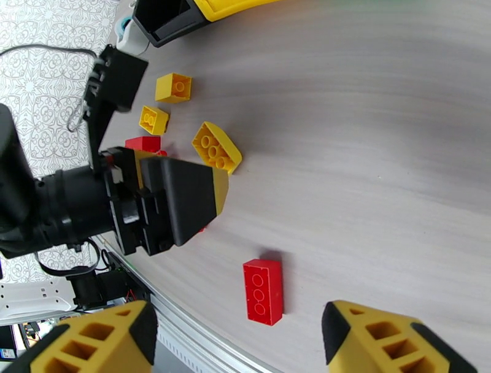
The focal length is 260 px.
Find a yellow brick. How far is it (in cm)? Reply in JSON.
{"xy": [216, 145], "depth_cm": 26.0}
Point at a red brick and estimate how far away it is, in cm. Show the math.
Position in the image: (263, 289)
Edges: (245, 293), (283, 291)
Size in pixels = √((283 − 245)² + (293 − 291)²) = 38 px
Physical size ≈ 3.7 cm
Distance = focal length × physical size ÷ size in pixels = 260 × 3.7 ÷ 38 = 25.3 cm
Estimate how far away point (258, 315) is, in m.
0.237
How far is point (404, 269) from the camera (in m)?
0.167
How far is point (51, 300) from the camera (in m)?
0.338
